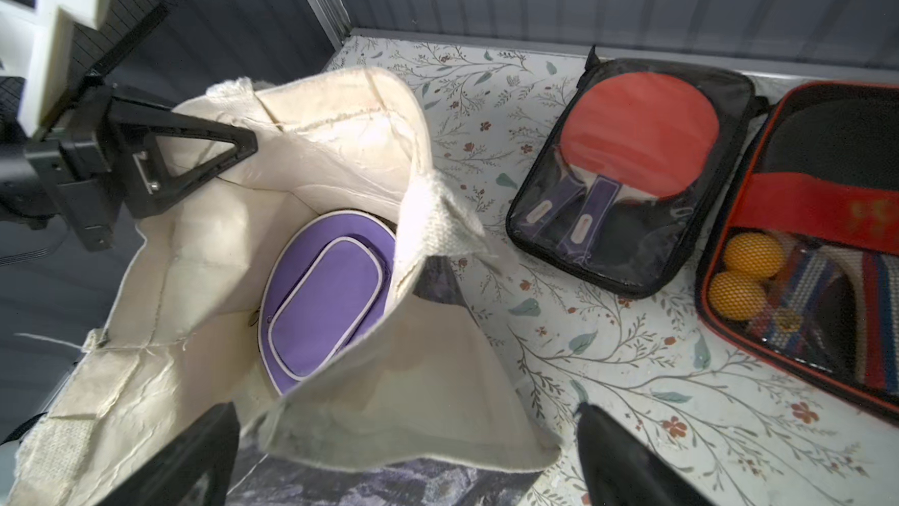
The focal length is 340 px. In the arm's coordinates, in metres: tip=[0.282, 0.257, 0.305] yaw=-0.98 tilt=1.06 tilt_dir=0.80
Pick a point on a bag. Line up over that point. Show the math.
Bag: pixel (807, 265)
Going straight down, the gripper lands at: (515, 453)
Error right in the picture: about 0.259 m
Error up in the picture: about 0.125 m
Picture right, in the arm's axes = (cos(yaw), sin(yaw)) = (cos(-0.98), sin(-0.98)) = (0.557, -0.830)
Picture up, in the arm's axes = (-sin(yaw), cos(yaw)) = (0.830, 0.557)
Move = error right * picture right + error up * picture up = 0.259 * (0.557, -0.830) + 0.125 * (0.830, 0.557) = (0.248, -0.145) m
Goal = tip + move = (0.282, 0.257) + (0.248, -0.145) = (0.530, 0.112) m
Length of the move = sqrt(0.248^2 + (-0.145)^2) = 0.287 m
Lined up before the move (within 0.02 m)? 0.287 >= 0.02, so no
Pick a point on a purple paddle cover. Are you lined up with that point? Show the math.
Purple paddle cover: pixel (324, 309)
Going straight down, the gripper lands at: (515, 453)
Error right in the picture: about -0.150 m
Error up in the picture: about 0.107 m
Picture right, in the arm's axes = (cos(yaw), sin(yaw)) = (cos(-0.98), sin(-0.98)) = (0.557, -0.830)
Picture up, in the arm's axes = (-sin(yaw), cos(yaw)) = (0.830, 0.557)
Move = error right * picture right + error up * picture up = -0.150 * (0.557, -0.830) + 0.107 * (0.830, 0.557) = (0.005, 0.184) m
Goal = tip + move = (0.282, 0.257) + (0.005, 0.184) = (0.287, 0.441) m
Length of the move = sqrt(0.005^2 + 0.184^2) = 0.184 m
Lined up (within 0.02 m)? 0.184 >= 0.02, so no
